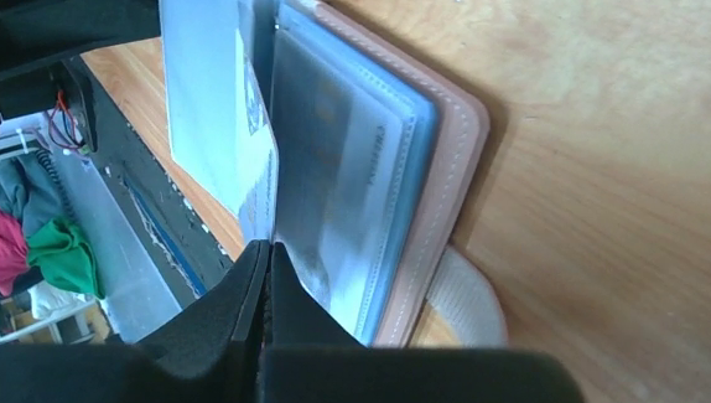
Find the depth of pixel (406, 39). Measure in m.
around 0.125 meters
Work out how much farther pixel (94, 180) lies from the camera than pixel (571, 349) does. Measure in m.
around 0.404 meters
Need depth of pixel (149, 58) from the camera. Measure in m.
around 0.279 meters
